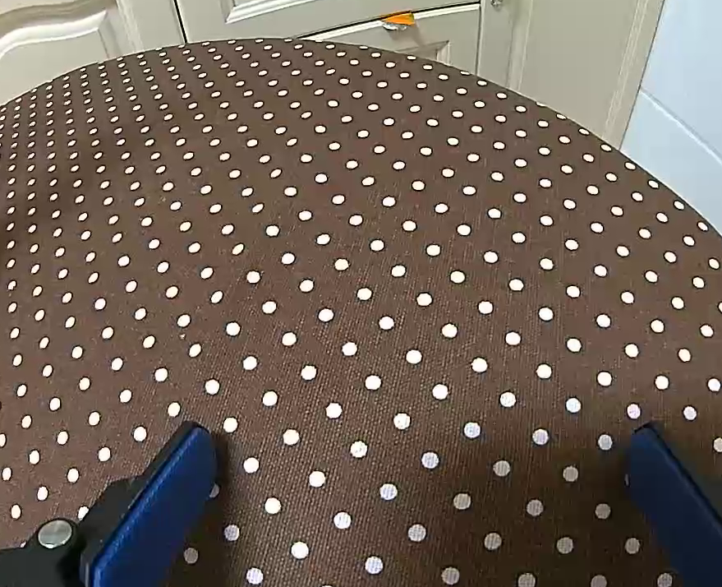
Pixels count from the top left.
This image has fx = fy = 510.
Between pixel <609, 540> and pixel <4, 258>, which is further from where the shot was taken? Reply in plain English.
In this photo, of pixel <4, 258> and pixel <609, 540>, the more distant one is pixel <4, 258>.
Tell me the distance from the viewpoint to pixel <443, 364>. Report lengths in mm. Reply in plain English.
The z-distance from the camera to pixel <443, 364> is 122 mm.
What distance separates pixel <602, 403> from the camera? Report lengths in mm. Reply in plain English.
Seen from the camera, pixel <602, 403> lies at a depth of 111 mm.
how far is it pixel <712, 365> to pixel <6, 397>
Report lengths in mm. Reply in plain English.
Pixel <712, 365> and pixel <6, 397> sit about 205 mm from each other.
What's the distance to pixel <6, 397> from the camera position? Report lengths in mm. Reply in plain English.
The distance between the lens and pixel <6, 397> is 126 mm.
Calculate the distance from pixel <519, 429> to pixel <4, 258>. Report lengths in mm. Reply in plain English.
A string stretched from pixel <519, 429> to pixel <4, 258> would measure 188 mm.
